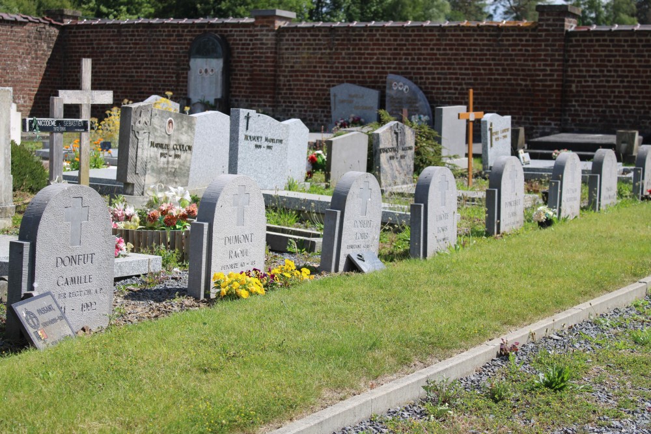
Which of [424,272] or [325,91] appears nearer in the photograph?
[424,272]

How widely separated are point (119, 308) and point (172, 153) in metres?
4.50

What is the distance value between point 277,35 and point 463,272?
685 inches

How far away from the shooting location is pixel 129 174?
10078mm

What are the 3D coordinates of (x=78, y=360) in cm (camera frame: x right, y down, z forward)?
(-143, 83, 483)

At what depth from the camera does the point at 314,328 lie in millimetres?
5609

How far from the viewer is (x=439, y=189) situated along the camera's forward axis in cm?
877

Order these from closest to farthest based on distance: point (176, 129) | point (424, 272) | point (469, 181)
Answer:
1. point (424, 272)
2. point (176, 129)
3. point (469, 181)

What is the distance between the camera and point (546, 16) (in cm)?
2067

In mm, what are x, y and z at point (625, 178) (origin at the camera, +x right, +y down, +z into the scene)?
(5298, -677, 14688)

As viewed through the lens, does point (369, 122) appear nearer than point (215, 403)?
No

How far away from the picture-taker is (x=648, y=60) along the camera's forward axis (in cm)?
1989

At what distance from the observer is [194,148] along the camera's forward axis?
37.0 ft

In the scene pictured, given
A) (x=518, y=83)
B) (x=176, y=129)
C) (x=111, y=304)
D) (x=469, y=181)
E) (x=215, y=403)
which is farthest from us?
(x=518, y=83)

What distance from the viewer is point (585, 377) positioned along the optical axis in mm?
5352

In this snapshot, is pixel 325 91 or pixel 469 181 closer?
pixel 469 181

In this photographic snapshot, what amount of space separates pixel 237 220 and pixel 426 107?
613 inches

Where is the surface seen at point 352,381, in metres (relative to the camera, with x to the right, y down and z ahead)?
(0.15, 0.94, 4.75)

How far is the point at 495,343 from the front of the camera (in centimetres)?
566

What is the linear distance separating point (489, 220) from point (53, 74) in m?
19.5

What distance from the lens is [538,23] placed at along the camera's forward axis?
20719mm

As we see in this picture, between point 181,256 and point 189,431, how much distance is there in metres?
4.28

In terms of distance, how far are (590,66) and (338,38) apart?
22.4 ft
